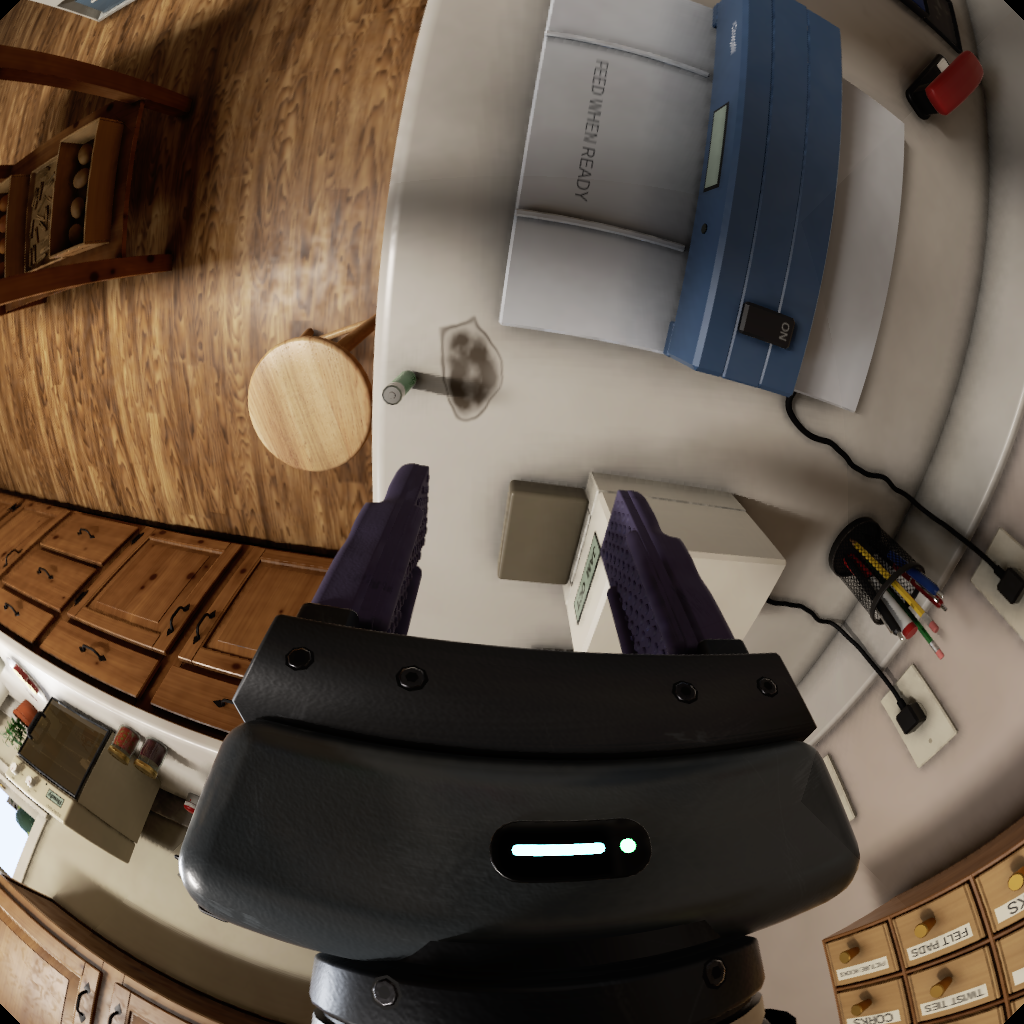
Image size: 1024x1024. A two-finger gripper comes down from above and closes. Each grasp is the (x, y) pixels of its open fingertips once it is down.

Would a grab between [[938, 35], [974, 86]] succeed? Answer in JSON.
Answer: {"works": false, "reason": "off_balance"}

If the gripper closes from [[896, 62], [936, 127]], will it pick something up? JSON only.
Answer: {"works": false, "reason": "off_balance"}

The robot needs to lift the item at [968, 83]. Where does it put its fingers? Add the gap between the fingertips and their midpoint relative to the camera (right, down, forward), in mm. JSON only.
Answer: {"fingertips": [[925, 49], [965, 112]], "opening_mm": 80, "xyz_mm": [440, -436, 88]}

